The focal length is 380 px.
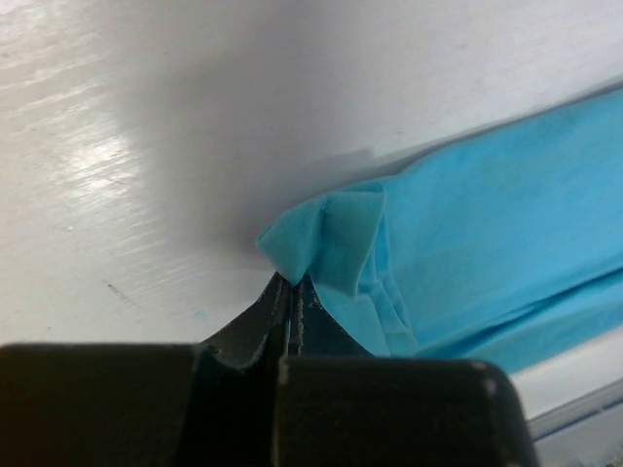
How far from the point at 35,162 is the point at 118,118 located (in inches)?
1.04

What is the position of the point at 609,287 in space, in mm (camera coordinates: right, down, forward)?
(191, 33, 240)

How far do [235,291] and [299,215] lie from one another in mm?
46

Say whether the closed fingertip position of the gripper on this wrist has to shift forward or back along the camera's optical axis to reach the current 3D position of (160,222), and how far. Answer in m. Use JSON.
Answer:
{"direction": "back", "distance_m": 0.022}

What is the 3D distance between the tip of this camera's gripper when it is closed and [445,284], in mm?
90

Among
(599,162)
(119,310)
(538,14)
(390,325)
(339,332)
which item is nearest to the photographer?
(339,332)

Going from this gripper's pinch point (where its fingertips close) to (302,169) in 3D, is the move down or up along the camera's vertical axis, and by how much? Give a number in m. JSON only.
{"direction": "up", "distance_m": 0.040}

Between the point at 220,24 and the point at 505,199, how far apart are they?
13.6 cm

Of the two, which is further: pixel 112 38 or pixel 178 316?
pixel 178 316

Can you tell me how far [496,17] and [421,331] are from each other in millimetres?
160

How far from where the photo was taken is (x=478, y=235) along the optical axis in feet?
0.586

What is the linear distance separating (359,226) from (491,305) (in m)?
0.122

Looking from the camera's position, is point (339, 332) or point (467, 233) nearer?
point (339, 332)

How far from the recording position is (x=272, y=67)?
10.7 cm

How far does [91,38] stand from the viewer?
0.296ft

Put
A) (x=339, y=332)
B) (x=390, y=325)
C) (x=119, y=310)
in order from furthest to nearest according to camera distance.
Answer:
(x=390, y=325), (x=119, y=310), (x=339, y=332)

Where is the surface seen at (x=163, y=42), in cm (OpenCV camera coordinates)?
(-3.7, -4.9, 9.5)

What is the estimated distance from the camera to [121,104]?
0.333 feet

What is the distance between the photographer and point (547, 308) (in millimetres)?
236

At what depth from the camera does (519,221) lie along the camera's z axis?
179mm

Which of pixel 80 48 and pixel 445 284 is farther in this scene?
pixel 445 284

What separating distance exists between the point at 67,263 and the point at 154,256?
0.090 ft

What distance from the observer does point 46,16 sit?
85 mm

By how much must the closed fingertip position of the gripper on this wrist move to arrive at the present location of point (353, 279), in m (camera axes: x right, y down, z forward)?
(0.024, 0.000, 0.005)

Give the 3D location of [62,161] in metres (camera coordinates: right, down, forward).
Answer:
(-0.070, -0.021, 0.106)

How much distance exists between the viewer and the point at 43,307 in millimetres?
136

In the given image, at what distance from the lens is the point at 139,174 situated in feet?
0.378
